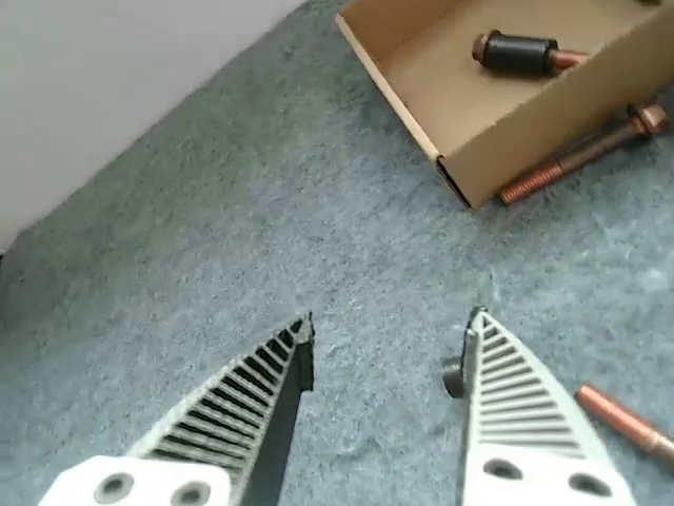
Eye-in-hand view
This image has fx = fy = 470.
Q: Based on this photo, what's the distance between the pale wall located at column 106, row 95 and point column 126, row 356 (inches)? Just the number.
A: 10.1
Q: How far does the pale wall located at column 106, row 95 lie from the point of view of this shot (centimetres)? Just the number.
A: 45.9
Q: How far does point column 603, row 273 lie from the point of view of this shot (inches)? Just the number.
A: 8.0
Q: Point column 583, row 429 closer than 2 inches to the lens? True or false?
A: False.
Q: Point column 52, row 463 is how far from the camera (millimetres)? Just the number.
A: 365
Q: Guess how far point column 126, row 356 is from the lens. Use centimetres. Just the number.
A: 36.4
